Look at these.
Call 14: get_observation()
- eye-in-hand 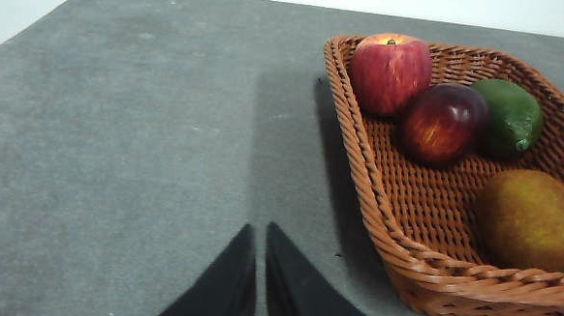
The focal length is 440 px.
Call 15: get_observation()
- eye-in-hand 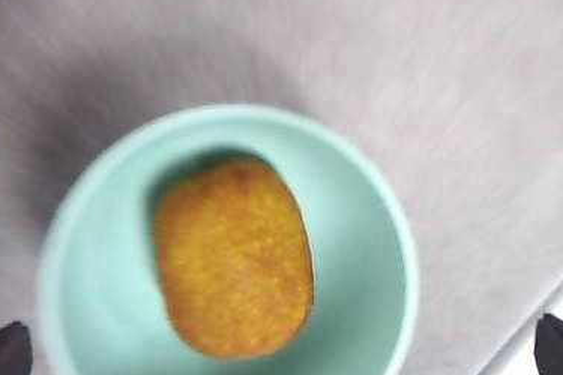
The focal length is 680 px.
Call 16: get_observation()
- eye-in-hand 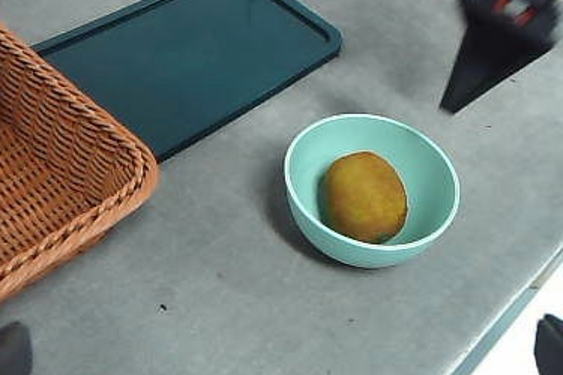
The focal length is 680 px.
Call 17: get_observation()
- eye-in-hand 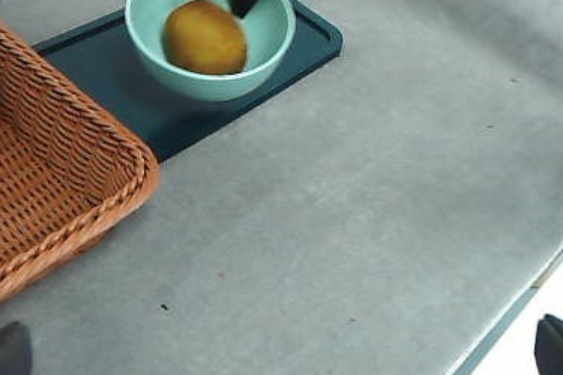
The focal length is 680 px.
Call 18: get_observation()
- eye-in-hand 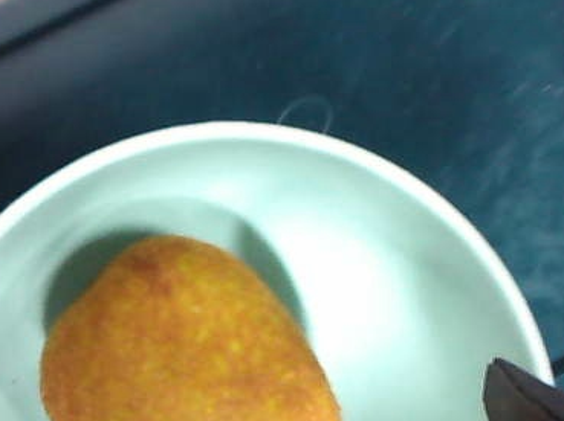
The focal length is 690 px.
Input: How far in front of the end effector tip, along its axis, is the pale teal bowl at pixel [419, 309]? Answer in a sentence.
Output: The approach-axis offset between the TCP and the pale teal bowl at pixel [419, 309] is 4.2 cm.
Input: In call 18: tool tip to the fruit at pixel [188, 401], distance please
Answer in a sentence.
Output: Measured from the fingertips, the fruit at pixel [188, 401] is 2.3 cm away.
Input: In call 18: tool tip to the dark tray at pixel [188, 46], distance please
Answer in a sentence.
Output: The distance separating the dark tray at pixel [188, 46] from the fingertips is 10.3 cm.
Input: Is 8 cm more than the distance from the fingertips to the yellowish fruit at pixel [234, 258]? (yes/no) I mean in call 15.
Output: no
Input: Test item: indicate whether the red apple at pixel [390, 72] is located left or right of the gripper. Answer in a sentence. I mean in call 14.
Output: Measured against the claw, the red apple at pixel [390, 72] lies right.
